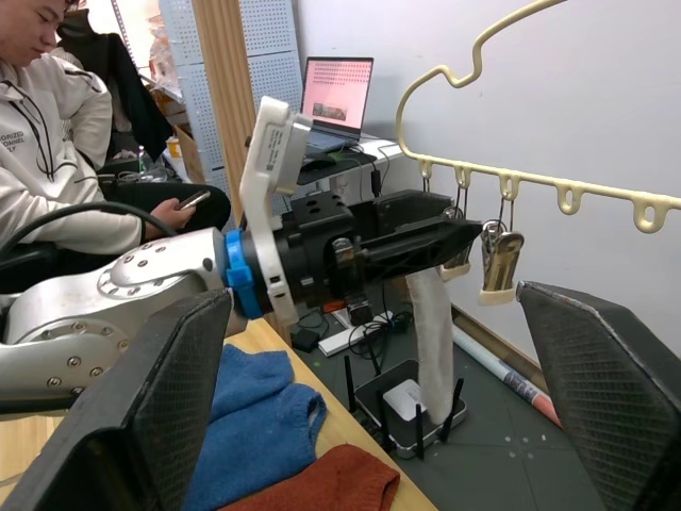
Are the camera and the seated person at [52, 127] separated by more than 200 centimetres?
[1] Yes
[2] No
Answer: [2]
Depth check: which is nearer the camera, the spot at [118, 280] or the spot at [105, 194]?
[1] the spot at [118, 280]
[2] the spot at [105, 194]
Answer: [1]
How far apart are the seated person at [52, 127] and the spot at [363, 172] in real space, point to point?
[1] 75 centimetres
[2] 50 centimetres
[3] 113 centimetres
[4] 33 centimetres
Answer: [1]
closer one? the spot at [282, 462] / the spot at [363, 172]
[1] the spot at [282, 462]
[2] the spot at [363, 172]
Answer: [1]
